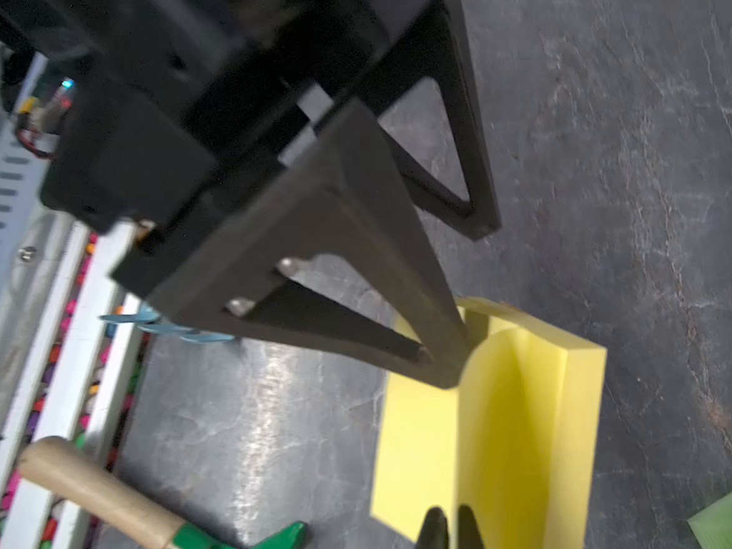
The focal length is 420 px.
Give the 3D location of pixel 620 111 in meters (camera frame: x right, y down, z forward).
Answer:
(0.179, -0.107, 0.273)

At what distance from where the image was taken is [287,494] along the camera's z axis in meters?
0.24

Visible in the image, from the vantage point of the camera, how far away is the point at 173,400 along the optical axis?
0.27 meters

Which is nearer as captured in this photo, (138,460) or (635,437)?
(635,437)

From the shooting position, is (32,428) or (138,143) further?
(32,428)

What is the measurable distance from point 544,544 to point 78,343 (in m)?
0.30

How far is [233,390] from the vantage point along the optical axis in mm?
268

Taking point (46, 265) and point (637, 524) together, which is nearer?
point (637, 524)

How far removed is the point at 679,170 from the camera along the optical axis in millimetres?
253

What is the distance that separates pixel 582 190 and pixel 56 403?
34.9 centimetres

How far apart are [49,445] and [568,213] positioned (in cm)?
32.2

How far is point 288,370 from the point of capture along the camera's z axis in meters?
0.27

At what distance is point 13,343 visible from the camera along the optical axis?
0.991 ft

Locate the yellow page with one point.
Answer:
[489,432]

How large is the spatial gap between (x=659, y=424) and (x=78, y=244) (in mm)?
379

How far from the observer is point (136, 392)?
0.918 feet

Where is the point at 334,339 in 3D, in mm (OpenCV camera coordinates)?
(-6, 14, 98)

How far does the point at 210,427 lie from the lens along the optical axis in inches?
10.39
